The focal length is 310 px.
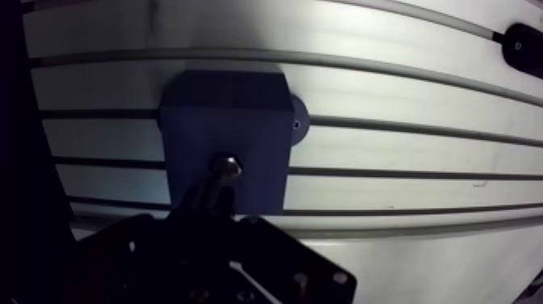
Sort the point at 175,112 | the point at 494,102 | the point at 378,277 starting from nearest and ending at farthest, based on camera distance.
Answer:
the point at 175,112
the point at 494,102
the point at 378,277

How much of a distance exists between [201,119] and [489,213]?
37.2 centimetres

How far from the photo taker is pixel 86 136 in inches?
9.68

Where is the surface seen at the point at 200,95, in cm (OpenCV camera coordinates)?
(-4.0, -3.9, 18.0)

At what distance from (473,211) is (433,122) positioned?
160 millimetres

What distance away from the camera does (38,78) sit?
210mm

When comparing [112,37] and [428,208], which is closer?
[112,37]

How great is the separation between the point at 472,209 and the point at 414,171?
0.125 meters

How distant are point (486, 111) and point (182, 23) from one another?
0.923 ft

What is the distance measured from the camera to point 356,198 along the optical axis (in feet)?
0.965

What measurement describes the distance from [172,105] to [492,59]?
0.878 feet

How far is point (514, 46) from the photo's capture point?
19.8cm

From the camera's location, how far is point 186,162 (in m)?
0.181

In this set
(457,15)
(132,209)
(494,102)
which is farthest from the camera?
(132,209)

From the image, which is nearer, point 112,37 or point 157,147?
point 112,37

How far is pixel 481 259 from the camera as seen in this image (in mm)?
362

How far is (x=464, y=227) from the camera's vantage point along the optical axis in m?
0.329

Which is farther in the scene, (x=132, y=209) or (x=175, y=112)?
(x=132, y=209)

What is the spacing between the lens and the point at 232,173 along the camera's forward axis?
181mm

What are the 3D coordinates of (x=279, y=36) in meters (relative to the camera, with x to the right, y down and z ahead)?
(0.008, -0.088, 0.209)

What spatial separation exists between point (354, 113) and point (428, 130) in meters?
0.081

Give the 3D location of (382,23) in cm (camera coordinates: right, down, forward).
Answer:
(8.5, -10.2, 20.4)

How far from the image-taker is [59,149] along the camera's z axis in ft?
0.821
